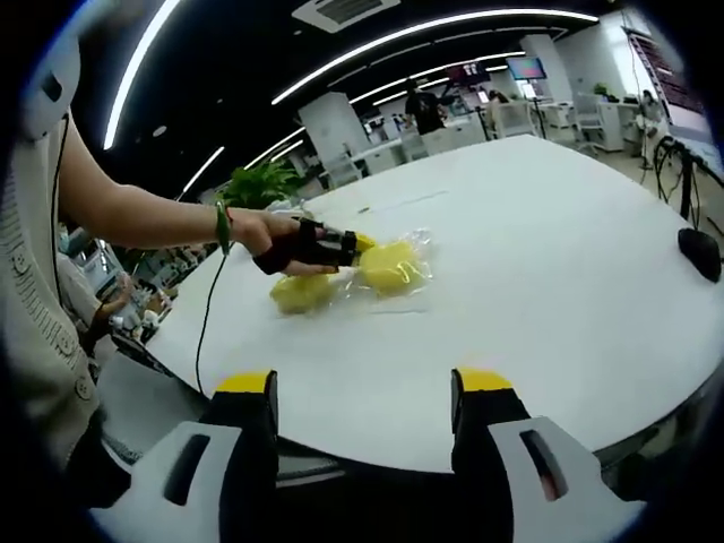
Out of the point at (x=343, y=143) and the point at (x=507, y=144), the one further from the camera is the point at (x=343, y=143).
From the camera's viewpoint, the farther of the point at (x=169, y=267) and the point at (x=348, y=379) is the point at (x=169, y=267).
The estimated depth of the point at (x=225, y=318) from the camera is 19.4 in.
In this image, the depth of the point at (x=463, y=167) is roughly 26.2 in.
The depth of the point at (x=424, y=199) is 21.9 in.
Measured point to point, the point at (x=343, y=143) and the point at (x=424, y=199) are 207.6 in apart.
